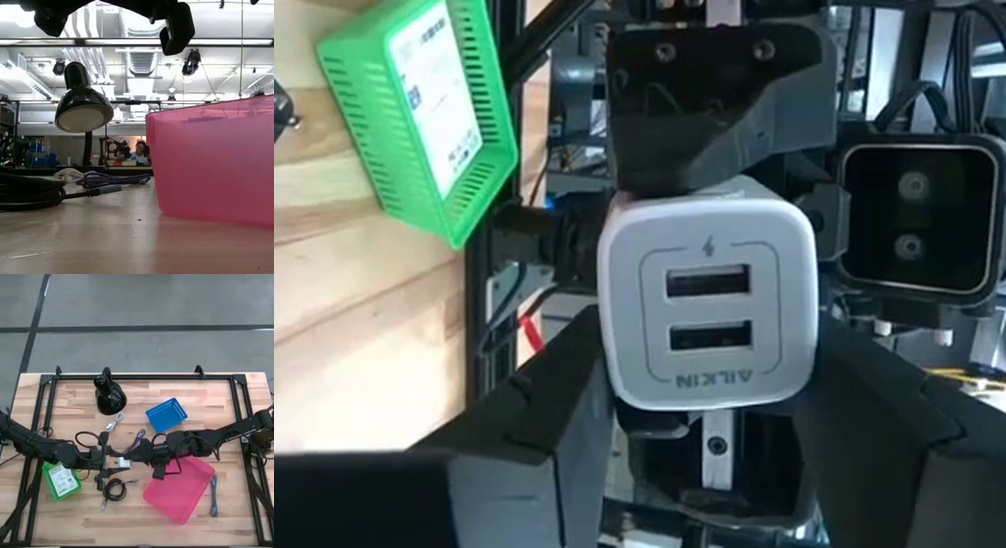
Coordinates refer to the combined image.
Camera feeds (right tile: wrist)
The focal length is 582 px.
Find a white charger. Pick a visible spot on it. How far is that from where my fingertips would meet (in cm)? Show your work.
Where the fingertips would meet: pixel (712, 335), depth ≈ 10.9 cm
White charger: pixel (708, 316), depth ≈ 8.5 cm
Ahead = object depth - fingertip depth = 8.5 - 10.9 = -2.4 cm
Right of the fingertips ≈ -0.3 cm
Down from the fingertips ≈ -0.7 cm
Total distance = √(ahead² + right² + down²) = √((-2.4)² + (-0.3)² + (-0.7)²) = 2.5 cm
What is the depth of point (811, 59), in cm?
13.9
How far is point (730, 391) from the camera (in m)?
0.087
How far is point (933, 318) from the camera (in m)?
0.181
